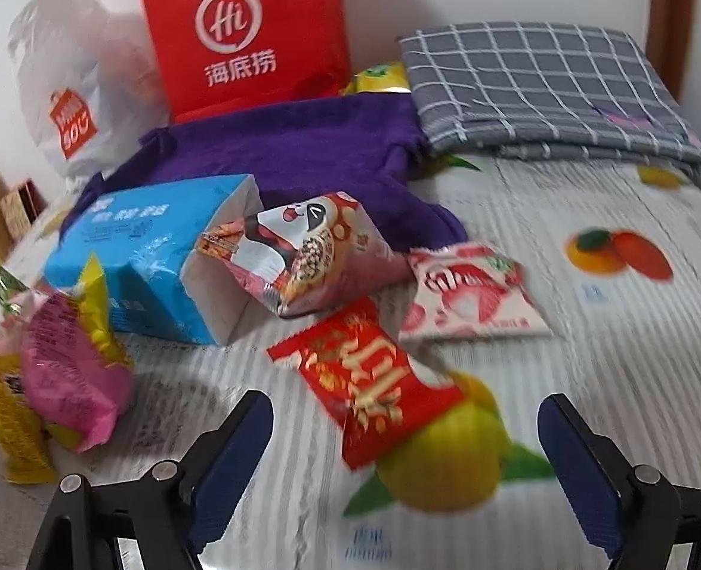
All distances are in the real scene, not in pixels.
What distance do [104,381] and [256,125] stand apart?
351 millimetres

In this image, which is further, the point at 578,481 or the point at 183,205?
the point at 183,205

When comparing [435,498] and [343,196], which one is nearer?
[435,498]

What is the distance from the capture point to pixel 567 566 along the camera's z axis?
0.086 m

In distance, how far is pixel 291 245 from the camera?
6.53 inches

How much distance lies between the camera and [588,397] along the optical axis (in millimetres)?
134

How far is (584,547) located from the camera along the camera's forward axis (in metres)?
0.089

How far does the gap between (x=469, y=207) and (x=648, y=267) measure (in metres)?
0.132

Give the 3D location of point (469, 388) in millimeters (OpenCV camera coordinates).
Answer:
(51, 46, 151)

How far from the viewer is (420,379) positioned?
0.463ft

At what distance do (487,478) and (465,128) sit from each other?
26.5cm

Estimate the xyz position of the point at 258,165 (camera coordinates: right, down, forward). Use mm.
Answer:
(-93, -117, 343)

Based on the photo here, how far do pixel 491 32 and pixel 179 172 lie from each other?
406 mm

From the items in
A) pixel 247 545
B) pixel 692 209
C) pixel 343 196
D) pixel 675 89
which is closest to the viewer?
pixel 247 545

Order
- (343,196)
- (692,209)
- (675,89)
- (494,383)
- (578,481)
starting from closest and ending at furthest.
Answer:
(578,481) → (494,383) → (343,196) → (692,209) → (675,89)

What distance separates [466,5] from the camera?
36.9 centimetres

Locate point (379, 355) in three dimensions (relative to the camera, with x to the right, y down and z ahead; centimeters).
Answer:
(1.2, 2.8, 14.7)

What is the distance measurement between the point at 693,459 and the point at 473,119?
0.977ft

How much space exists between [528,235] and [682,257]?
122 millimetres

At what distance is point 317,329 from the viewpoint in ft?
0.548

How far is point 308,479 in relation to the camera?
0.134 m

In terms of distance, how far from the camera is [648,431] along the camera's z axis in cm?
11.3

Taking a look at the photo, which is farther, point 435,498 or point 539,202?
point 539,202
